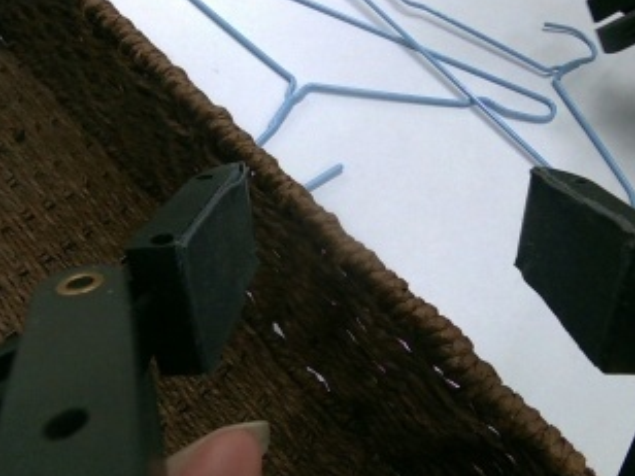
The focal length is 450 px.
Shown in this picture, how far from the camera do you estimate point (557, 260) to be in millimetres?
95

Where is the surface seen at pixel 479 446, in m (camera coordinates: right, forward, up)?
(0.046, 0.123, -0.060)

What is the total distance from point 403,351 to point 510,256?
0.599ft

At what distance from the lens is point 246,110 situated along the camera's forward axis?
31.0cm

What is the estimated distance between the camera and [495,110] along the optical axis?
35.3cm

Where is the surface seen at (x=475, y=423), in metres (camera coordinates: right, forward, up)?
(0.043, 0.117, -0.050)

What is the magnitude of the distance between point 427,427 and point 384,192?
175mm

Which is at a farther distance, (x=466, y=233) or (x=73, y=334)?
(x=466, y=233)

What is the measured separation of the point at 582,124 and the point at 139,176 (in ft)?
1.14

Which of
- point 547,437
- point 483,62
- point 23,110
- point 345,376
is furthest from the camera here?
point 483,62

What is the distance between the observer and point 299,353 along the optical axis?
21.2 cm

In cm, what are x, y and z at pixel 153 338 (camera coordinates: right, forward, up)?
(-2.9, 8.4, -1.8)

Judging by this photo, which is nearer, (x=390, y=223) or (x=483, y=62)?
(x=390, y=223)

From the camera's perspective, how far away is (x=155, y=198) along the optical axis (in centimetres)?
25.7

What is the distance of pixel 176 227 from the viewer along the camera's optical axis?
84 millimetres

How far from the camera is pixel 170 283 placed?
81 mm

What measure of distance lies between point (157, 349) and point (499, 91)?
0.37 metres

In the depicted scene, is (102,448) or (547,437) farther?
(547,437)

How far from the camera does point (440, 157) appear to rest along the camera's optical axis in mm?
317

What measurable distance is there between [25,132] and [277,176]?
0.21 metres

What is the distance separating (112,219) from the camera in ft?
0.82

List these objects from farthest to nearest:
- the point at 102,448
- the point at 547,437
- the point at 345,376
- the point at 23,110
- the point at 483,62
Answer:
the point at 483,62 → the point at 23,110 → the point at 345,376 → the point at 547,437 → the point at 102,448
